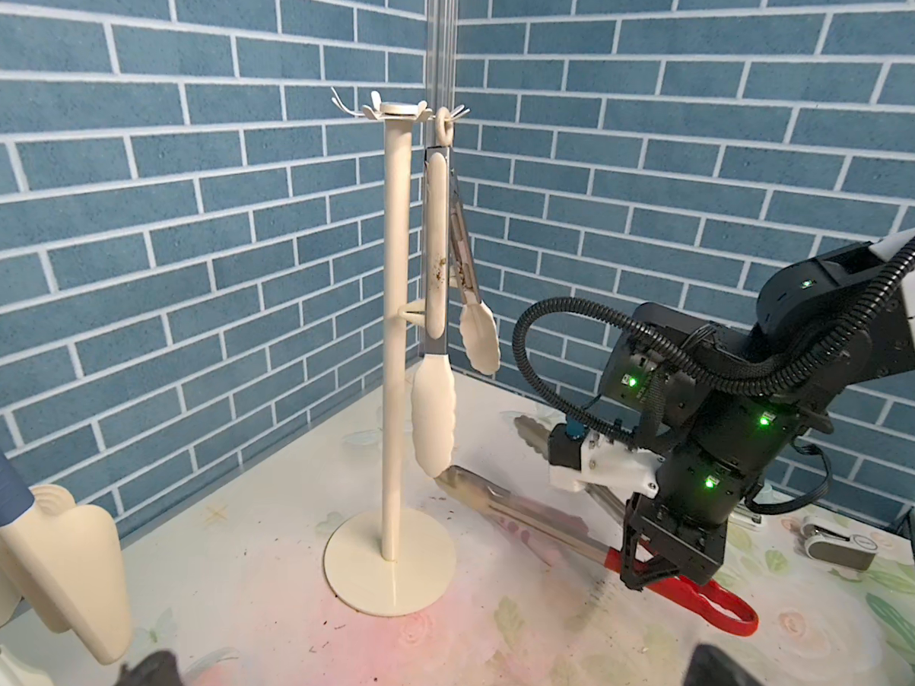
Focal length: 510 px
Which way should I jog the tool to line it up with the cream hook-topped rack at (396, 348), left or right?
Left, no doubt.

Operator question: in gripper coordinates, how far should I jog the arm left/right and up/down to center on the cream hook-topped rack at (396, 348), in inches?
It's 1.1 inches left and 3.4 inches down.

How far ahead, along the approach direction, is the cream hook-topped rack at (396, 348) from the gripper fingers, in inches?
12.1 inches.

